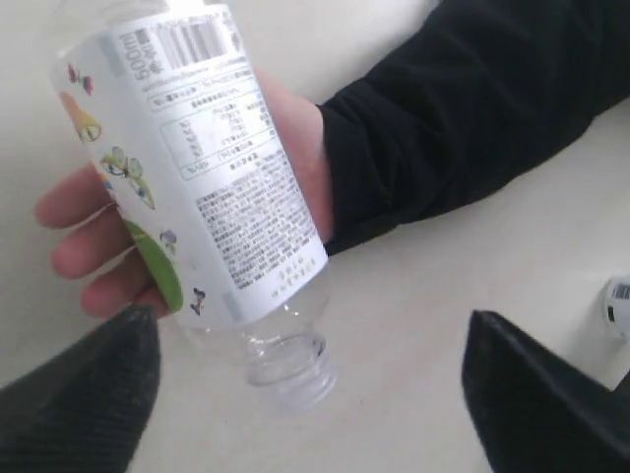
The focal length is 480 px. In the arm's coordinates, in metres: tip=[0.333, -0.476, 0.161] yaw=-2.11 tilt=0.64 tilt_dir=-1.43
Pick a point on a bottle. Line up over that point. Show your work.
Bottle: pixel (198, 168)
Going straight down, the gripper lands at: (246, 314)
Error right in the image ≈ -0.018 m
Error up in the image ≈ 0.048 m
Image right, in the arm's axes = (cos(yaw), sin(yaw)) = (cos(-2.11), sin(-2.11)) = (-0.513, -0.858)
Image up, in the arm's axes = (-sin(yaw), cos(yaw)) = (0.858, -0.513)
Move = error right × image right + error up × image up = -0.018 × (-0.513, -0.858) + 0.048 × (0.858, -0.513) = (0.050, -0.009) m
Goal = tip + move = (0.333, -0.476) + (0.050, -0.009) = (0.383, -0.485) m
Length of the move = √(0.050² + (-0.009)²) = 0.051 m
Lined up before moving (within 0.02 m)? 0.051 ≥ 0.02, so no
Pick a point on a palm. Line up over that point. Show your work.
Palm: pixel (296, 148)
Going straight down, the gripper lands at: (246, 314)
Error right in the image ≈ 0.040 m
Error up in the image ≈ 0.065 m
Image right, in the arm's axes = (cos(yaw), sin(yaw)) = (cos(-2.11), sin(-2.11)) = (-0.513, -0.858)
Image up, in the arm's axes = (-sin(yaw), cos(yaw)) = (0.858, -0.513)
Move = error right × image right + error up × image up = 0.040 × (-0.513, -0.858) + 0.065 × (0.858, -0.513) = (0.035, -0.068) m
Goal = tip + move = (0.333, -0.476) + (0.035, -0.068) = (0.368, -0.544) m
Length of the move = √(0.035² + (-0.068)²) = 0.076 m
Lined up before moving (within 0.02 m)? 0.076 ≥ 0.02, so no
